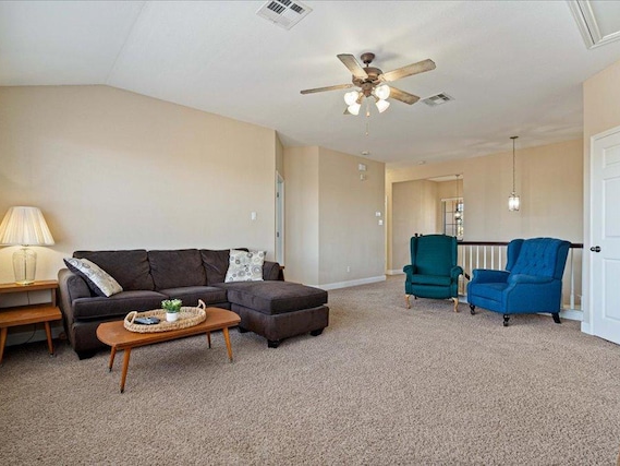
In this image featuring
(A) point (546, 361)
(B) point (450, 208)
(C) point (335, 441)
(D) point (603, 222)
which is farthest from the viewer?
(B) point (450, 208)

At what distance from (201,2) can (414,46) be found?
1.80m

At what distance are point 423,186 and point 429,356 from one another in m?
7.61

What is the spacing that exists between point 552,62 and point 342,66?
2.02 metres

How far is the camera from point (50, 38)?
2.80 m

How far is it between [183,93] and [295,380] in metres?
3.46

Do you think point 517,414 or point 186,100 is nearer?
point 517,414

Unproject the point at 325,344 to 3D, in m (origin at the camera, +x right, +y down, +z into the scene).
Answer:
(0.15, 1.07, 3.43)

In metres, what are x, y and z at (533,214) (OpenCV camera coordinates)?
(4.32, -0.36, 6.90)

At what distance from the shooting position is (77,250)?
151 inches

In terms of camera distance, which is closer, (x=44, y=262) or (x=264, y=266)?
(x=44, y=262)

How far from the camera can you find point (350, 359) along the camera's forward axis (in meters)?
3.02

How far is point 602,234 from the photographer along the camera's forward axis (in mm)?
3645

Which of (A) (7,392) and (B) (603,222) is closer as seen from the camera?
(A) (7,392)

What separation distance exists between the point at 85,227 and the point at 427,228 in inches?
334

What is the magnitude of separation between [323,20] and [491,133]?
4300 mm

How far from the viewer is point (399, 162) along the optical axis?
26.8 feet

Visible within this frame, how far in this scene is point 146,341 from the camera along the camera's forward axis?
95.5 inches

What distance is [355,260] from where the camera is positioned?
747 centimetres

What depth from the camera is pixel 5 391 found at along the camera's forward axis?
239 centimetres

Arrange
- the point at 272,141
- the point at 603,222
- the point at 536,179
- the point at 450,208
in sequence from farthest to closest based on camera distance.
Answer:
the point at 450,208, the point at 536,179, the point at 272,141, the point at 603,222

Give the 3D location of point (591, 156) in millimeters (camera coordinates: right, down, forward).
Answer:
(2974, -808, 3782)

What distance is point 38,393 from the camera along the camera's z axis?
2.37 metres
